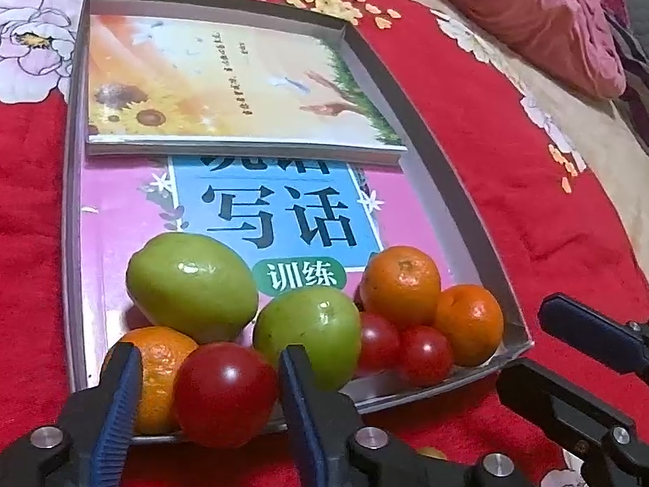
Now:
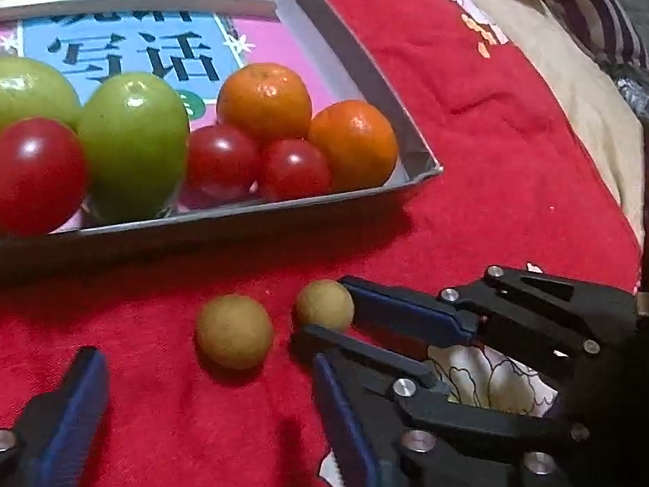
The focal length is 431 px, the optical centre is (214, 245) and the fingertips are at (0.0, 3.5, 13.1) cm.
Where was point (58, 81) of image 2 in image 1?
[236, 267]
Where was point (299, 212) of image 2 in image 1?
[426, 396]
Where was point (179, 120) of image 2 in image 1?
[356, 337]
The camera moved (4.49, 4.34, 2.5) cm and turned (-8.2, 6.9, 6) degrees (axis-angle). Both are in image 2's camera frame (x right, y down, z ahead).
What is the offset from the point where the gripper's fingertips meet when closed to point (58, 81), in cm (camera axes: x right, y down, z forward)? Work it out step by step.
Same point in image 1: (236, 267)
Lens distortion: too large to triangulate
Depth ~ 13.6 cm
Right of the camera ~ -5.5 cm
Down from the camera ~ -5.7 cm
From the fingertips = (right, down, depth) - fingertips = (-5.5, -5.7, 13.6) - (0.0, 3.5, 13.1) = (-5.5, -9.2, 0.5) cm
Is that point where the fingertips would close? no
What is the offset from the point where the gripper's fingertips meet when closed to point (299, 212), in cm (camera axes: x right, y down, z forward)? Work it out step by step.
Same point in image 1: (426, 396)
Lens distortion: too large to triangulate
Depth ~ 15.2 cm
Right of the camera = (x - centre x) * depth / focal length = (299 - 214) * 15.2 / 431 = 3.0 cm
Down from the camera = (y - centre y) * depth / focal length = (212 - 245) * 15.2 / 431 = -1.2 cm
From the fingertips = (right, down, depth) - fingertips = (3.0, -1.2, 15.2) - (0.0, 3.5, 13.1) = (3.0, -4.7, 2.1) cm
Is that point where the fingertips would close? no
